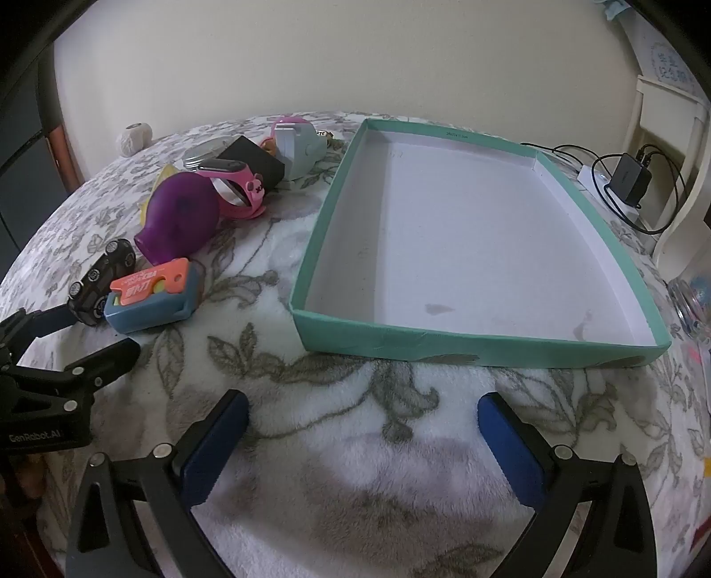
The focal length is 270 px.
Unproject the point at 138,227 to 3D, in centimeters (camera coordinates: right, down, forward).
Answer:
(-22.8, -8.8, 20.2)

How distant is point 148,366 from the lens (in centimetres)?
11.6

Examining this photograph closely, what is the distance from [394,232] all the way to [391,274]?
0.130 feet

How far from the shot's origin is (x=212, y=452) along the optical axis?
0.238 feet

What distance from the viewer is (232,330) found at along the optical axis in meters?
0.131

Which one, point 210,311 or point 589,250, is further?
point 589,250

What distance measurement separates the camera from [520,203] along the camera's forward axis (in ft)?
0.688

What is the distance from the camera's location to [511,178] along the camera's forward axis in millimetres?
243

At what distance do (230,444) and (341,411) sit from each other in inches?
1.86

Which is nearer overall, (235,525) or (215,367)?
(235,525)

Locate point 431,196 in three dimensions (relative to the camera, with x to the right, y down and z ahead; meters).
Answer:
(0.058, -0.096, 0.205)

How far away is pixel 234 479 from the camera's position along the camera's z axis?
0.087 meters

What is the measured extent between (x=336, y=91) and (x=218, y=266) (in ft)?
1.579

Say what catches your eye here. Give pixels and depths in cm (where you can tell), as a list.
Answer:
- glass jar (693, 303)
- white ball (133, 136)
- pink watch (236, 191): 17.9 cm
- empty teal box (467, 351): 10.6 cm

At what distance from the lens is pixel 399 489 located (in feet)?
0.288

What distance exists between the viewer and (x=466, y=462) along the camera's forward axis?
9.3cm

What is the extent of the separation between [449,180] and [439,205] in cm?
5.4

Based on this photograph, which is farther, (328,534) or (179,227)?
(179,227)
